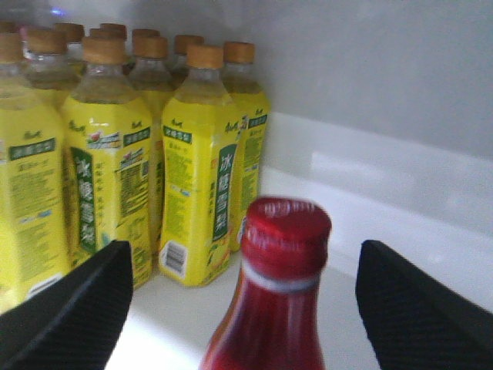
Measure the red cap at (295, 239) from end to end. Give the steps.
Real size ≈ 2.6 cm
Edges: (243, 233), (326, 244)
Apparent size = sqrt((326 - 243)^2 + (244 - 233)^2) = 84 px
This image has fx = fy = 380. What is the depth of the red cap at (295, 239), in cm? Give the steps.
Depth = focal length * real size / apparent size = 380 * 2.6 / 84 = 11.8 cm
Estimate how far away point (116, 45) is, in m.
0.28
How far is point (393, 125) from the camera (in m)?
0.35
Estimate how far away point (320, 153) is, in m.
0.39
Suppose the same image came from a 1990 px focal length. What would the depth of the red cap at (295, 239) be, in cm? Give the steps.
Depth = focal length * real size / apparent size = 1990 * 2.6 / 84 = 61.6 cm
